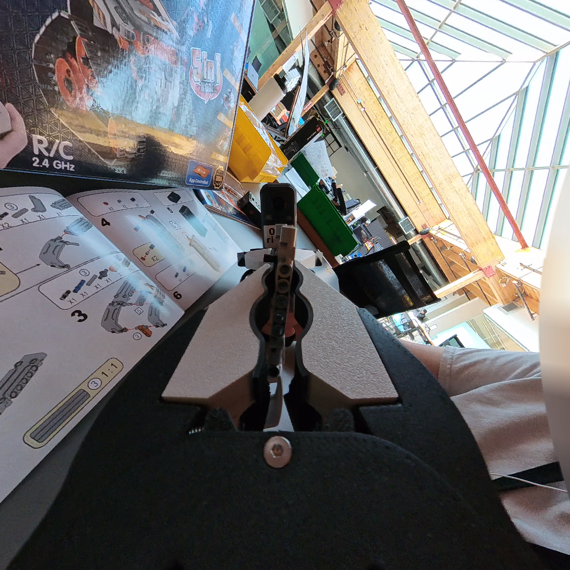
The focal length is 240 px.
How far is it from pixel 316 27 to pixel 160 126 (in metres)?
7.045

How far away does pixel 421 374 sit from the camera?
0.229 ft

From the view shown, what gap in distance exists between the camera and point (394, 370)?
7.1cm

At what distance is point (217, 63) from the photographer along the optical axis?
251mm

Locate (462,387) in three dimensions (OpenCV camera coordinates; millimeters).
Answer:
(266, 154, 358)

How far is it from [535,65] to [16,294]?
785.1 cm

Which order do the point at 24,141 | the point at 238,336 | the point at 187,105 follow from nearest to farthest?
the point at 238,336 < the point at 24,141 < the point at 187,105

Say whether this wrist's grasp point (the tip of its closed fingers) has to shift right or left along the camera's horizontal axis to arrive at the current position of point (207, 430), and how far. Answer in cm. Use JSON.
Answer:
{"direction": "left", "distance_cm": 1.8}

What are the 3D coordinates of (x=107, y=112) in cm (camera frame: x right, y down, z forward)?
(-12.3, -11.9, 16.6)

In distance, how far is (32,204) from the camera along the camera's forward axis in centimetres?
14.5

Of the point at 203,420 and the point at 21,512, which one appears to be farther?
the point at 21,512

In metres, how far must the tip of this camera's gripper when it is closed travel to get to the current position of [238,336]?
0.078

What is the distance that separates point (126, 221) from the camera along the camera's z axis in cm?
21.0

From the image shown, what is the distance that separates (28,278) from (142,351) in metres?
0.070

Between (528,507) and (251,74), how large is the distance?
5.077 metres

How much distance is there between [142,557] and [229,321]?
6.0 centimetres

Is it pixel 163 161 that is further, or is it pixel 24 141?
pixel 163 161

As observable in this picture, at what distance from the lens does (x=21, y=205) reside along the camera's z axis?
0.140 m

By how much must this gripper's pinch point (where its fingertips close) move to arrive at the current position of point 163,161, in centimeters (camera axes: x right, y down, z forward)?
(-11.5, -10.3, 7.5)

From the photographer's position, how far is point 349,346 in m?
0.079

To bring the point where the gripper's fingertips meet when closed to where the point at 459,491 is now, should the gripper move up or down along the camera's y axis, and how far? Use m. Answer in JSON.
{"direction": "down", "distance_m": 0.055}

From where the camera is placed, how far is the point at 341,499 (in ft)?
0.143

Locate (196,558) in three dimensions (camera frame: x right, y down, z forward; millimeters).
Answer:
(-14, 43, 38)

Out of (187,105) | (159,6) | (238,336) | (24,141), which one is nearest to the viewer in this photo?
(238,336)

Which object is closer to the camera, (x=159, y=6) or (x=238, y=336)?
(x=238, y=336)

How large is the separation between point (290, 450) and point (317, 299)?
59 mm

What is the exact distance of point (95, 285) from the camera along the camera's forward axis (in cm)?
15.1
